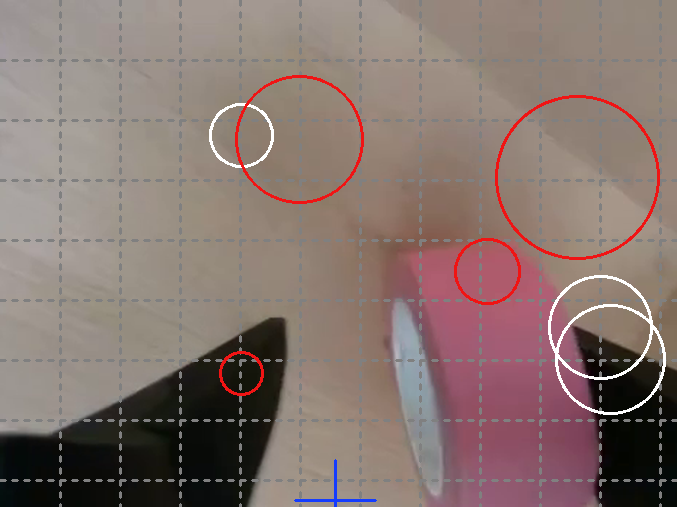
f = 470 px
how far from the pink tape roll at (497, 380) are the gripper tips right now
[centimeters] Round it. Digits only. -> 4
